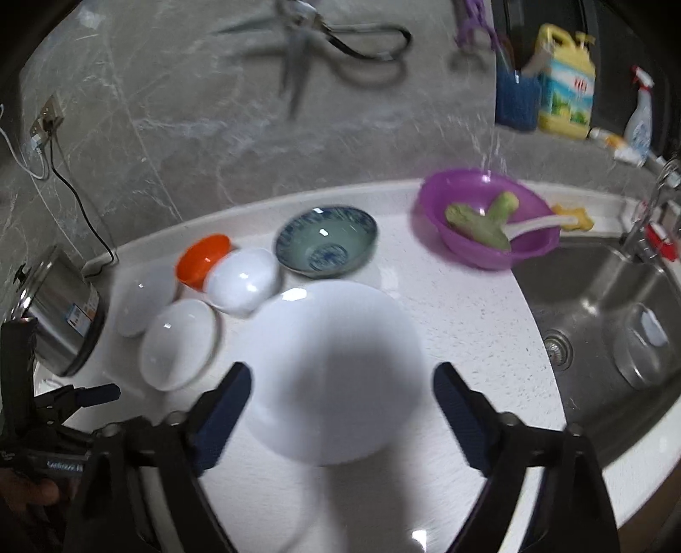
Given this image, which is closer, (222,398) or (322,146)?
(222,398)

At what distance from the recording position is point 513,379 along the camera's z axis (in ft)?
0.737

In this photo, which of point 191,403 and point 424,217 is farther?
point 424,217

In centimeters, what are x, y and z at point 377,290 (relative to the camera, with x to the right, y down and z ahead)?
(4.6, -0.5, 32.9)

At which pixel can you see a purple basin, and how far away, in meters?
(464, 190), 0.358 meters

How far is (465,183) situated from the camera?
0.355 meters

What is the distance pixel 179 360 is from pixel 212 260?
0.604 ft

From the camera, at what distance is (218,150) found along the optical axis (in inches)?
12.89

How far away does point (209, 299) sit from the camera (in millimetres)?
306

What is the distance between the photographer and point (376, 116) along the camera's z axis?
0.304 meters

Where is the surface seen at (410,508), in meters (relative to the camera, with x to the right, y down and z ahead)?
(0.060, 0.186, 0.164)

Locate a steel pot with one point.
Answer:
(60,311)

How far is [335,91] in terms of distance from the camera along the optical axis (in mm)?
274

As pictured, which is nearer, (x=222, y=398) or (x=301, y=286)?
(x=222, y=398)

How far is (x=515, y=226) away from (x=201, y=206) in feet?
1.697

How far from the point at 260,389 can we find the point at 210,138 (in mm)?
366

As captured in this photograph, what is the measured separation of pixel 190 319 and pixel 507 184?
0.537m

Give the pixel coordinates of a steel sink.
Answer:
(596,319)

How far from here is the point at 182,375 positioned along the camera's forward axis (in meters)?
0.286

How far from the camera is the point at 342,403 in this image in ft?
0.798

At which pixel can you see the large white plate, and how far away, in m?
(336, 374), 0.265 m
